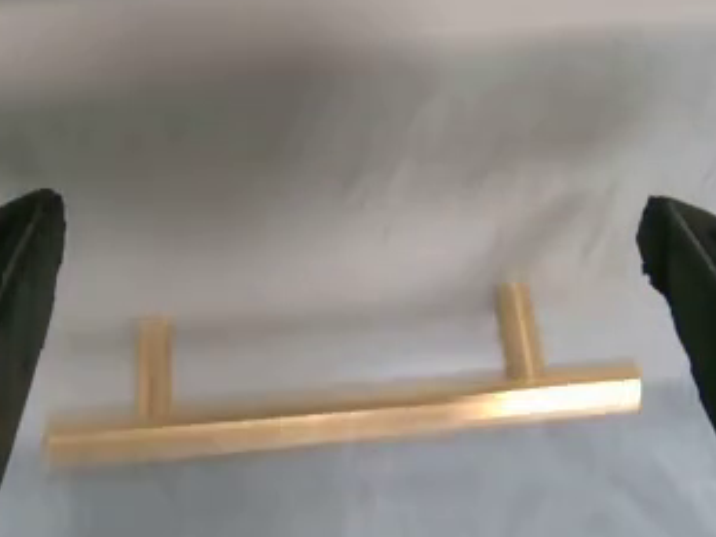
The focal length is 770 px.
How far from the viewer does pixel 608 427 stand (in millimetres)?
657

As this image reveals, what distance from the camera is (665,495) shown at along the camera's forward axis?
64.3cm

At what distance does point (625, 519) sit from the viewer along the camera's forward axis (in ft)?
2.086

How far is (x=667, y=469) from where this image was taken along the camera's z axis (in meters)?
0.649

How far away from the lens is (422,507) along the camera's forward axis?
627 mm

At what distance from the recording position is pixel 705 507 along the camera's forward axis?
640 mm

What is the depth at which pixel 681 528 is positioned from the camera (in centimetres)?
63.5
